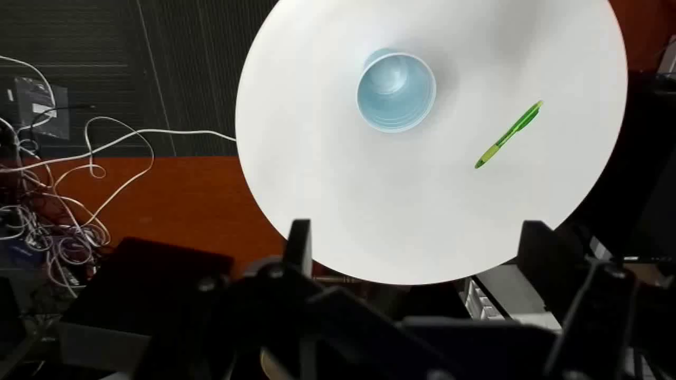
camera proximity the point at 550,106 vs the point at 230,22	The point at 550,106.
depth reading for the point at 519,48	546mm.
farther from lens, the point at 120,227 or the point at 120,343	The point at 120,227.
depth to the point at 409,89	535mm.
distance camera to the point at 128,63	1246mm.
